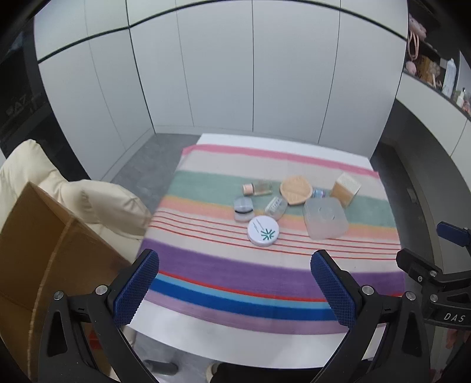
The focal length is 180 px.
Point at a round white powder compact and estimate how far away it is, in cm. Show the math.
Pixel: (262, 229)
Edges: (247, 231), (279, 231)
Size in pixels = 279 - 247 = 32 px
True size ~ 5.5 cm
Depth = focal length * true size / size in pixels = 180 * 5.5 / 32 = 30.9 cm
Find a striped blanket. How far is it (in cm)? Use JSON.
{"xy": [213, 277], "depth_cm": 27.1}
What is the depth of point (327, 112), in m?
0.918
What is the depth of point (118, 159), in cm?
113.0
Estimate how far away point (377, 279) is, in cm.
23.7
